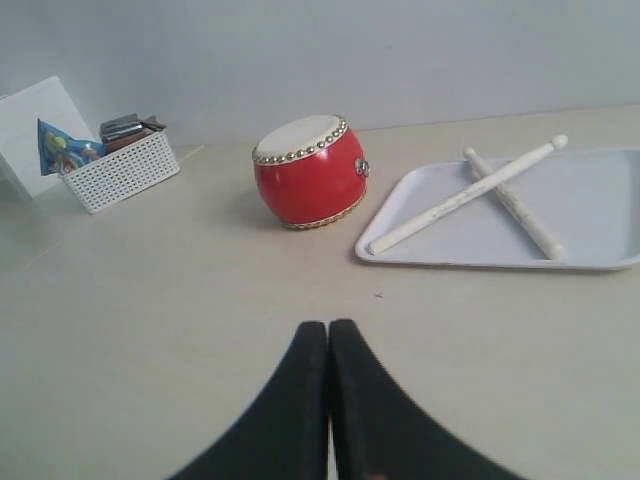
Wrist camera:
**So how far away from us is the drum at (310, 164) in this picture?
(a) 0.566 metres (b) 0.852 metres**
a

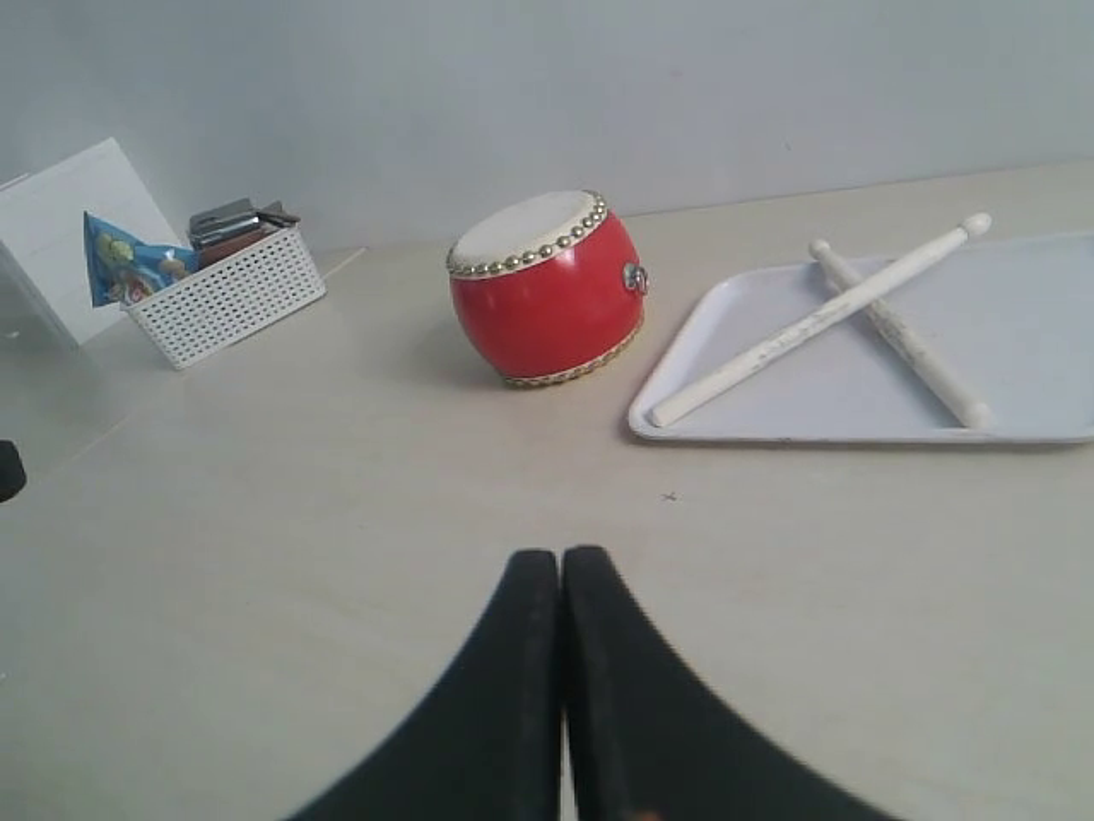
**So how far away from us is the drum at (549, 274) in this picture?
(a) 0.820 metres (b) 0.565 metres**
b

